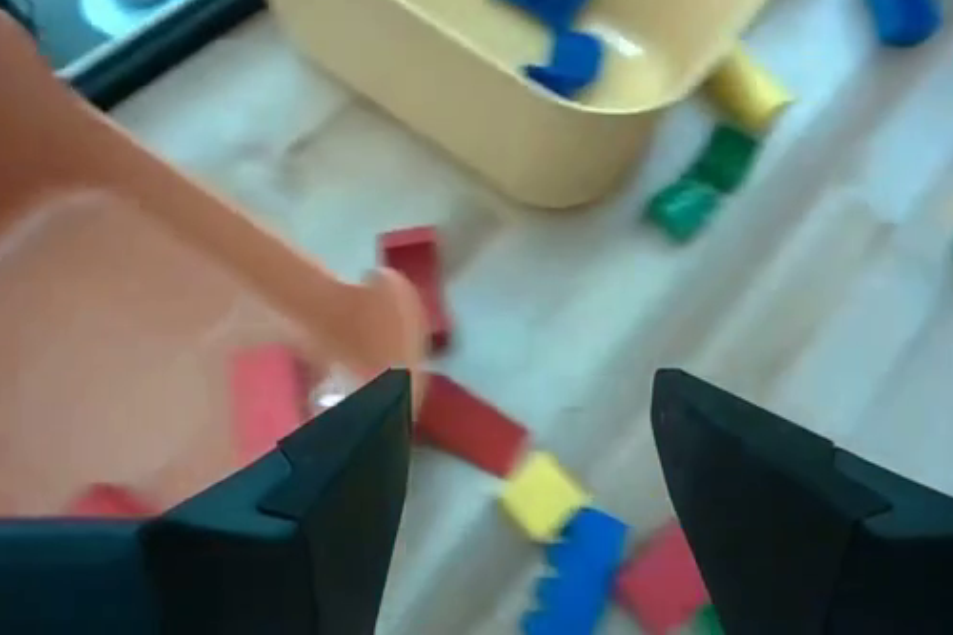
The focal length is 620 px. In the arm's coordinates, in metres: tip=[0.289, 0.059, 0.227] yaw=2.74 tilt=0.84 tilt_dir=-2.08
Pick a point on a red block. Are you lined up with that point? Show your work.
Red block: at (471, 422)
Where the gripper would land if it went straight down: (444, 546)
Error right in the picture ≈ 0.011 m
Error up in the picture ≈ 0.058 m
Picture right, in the arm's axes = (cos(yaw), sin(yaw)) = (cos(2.74), sin(2.74)) = (-0.920, 0.391)
Picture up, in the arm's axes = (-sin(yaw), cos(yaw)) = (-0.391, -0.920)
Move = error right × picture right + error up × picture up = 0.011 × (-0.920, 0.391) + 0.058 × (-0.391, -0.920) = (-0.033, -0.049) m
Target = tip + move = (0.289, 0.059) + (-0.033, -0.049) = (0.256, 0.010) m
Distance to move = √((-0.033)² + (-0.049)²) = 0.059 m
Lined up (within 0.02 m)? 0.059 ≥ 0.02, so no
